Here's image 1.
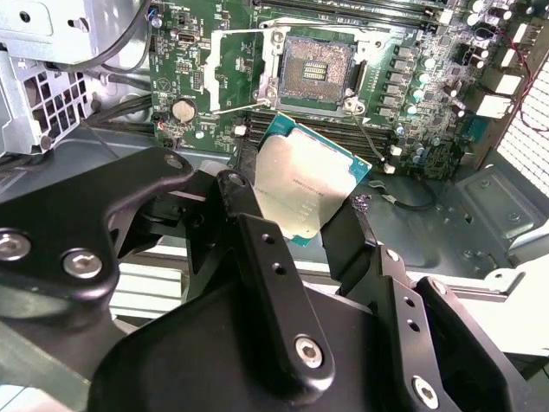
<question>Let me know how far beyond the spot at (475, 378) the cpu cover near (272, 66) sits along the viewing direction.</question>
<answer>Approx. 7.7 inches</answer>
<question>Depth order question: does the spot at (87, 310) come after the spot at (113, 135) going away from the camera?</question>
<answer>No</answer>
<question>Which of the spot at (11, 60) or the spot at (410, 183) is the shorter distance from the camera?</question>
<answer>The spot at (11, 60)</answer>
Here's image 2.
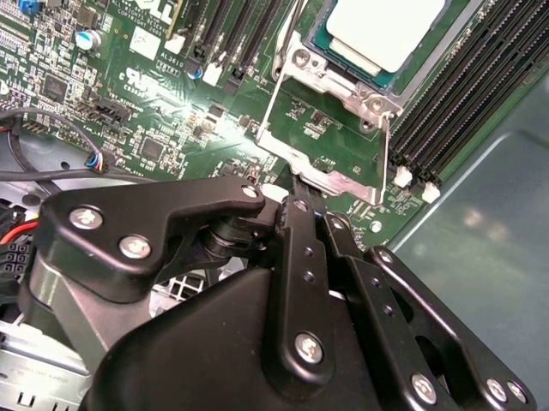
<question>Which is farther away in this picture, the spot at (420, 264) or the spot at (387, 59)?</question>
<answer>The spot at (420, 264)</answer>
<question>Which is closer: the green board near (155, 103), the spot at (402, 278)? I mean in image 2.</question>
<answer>The spot at (402, 278)</answer>
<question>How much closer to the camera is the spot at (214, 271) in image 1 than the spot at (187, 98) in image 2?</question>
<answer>3.6 inches</answer>
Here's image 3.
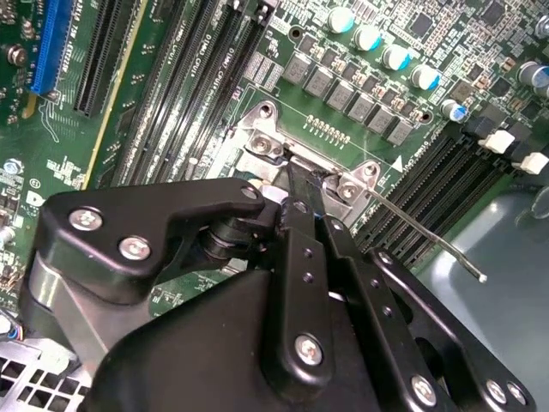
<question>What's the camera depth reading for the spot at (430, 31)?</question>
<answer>Approx. 5.1 inches</answer>
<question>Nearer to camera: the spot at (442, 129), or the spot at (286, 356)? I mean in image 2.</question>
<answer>The spot at (286, 356)</answer>
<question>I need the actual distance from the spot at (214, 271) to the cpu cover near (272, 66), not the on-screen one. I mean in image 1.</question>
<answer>Approx. 9.3 inches</answer>
